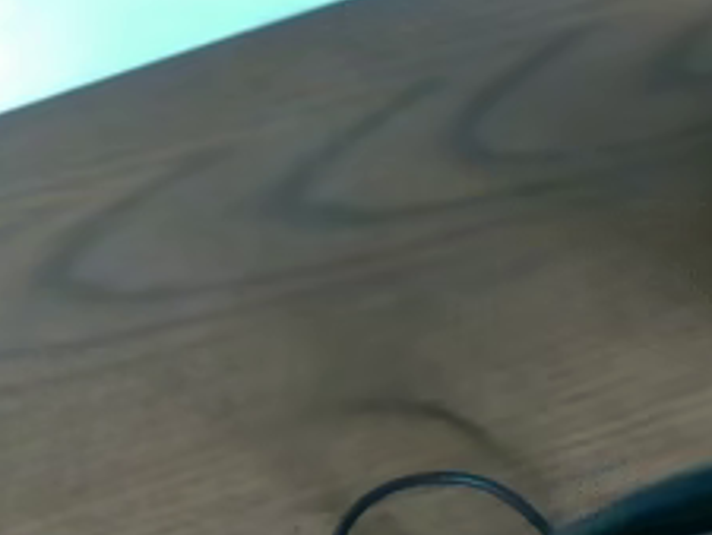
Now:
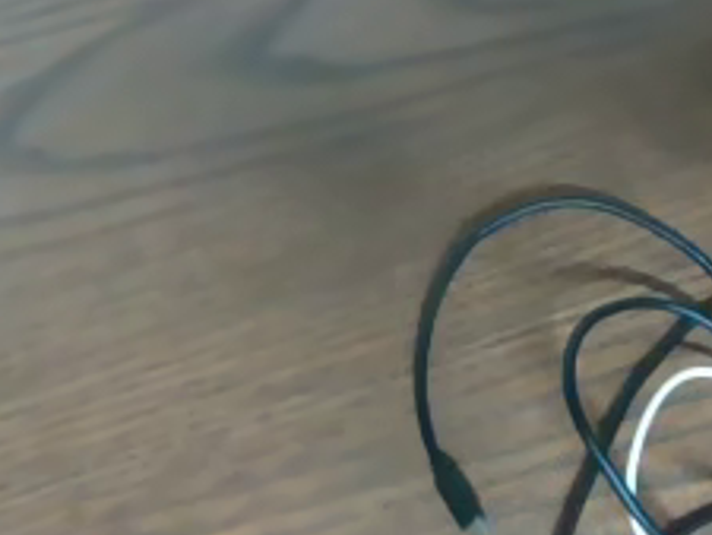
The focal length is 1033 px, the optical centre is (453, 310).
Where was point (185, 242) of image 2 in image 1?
[224, 368]
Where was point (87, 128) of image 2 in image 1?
[138, 263]
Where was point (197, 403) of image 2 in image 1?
[232, 517]
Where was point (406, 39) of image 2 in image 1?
[428, 188]
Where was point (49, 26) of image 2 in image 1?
[106, 172]
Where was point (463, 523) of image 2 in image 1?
out of view
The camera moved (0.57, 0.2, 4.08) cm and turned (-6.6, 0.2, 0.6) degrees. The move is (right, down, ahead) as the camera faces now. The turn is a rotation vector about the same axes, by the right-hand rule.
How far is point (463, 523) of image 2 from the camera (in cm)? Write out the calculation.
Match in image 1: out of view, so can't triangulate
Depth ≈ 38.0 cm
